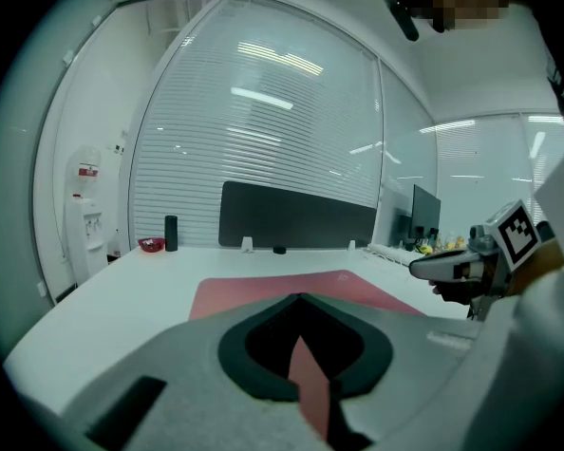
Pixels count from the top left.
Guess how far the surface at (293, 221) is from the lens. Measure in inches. It's 22.6 in away.
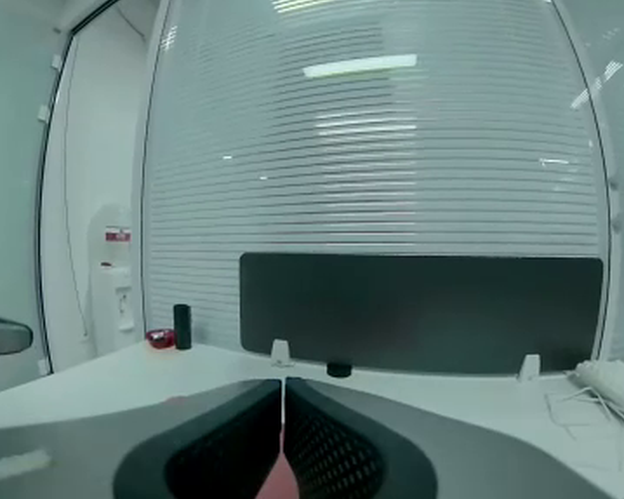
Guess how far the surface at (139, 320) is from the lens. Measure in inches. It's 27.9 in away.
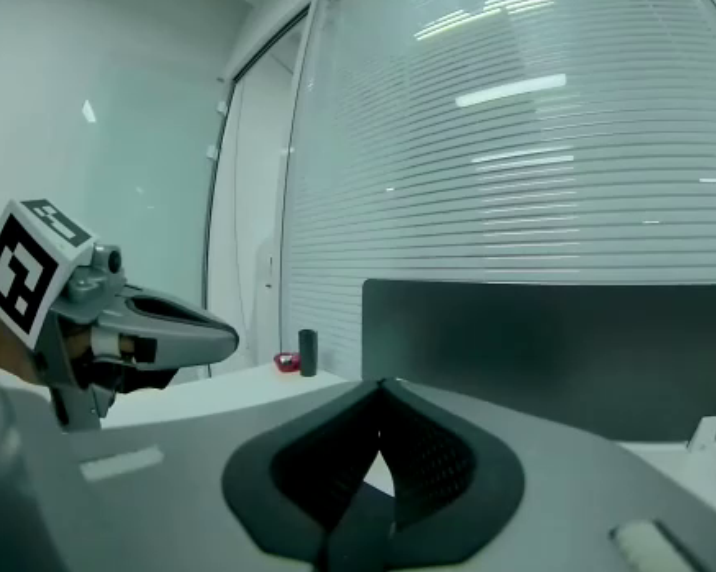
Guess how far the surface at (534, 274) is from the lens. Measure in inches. It's 13.1 in away.
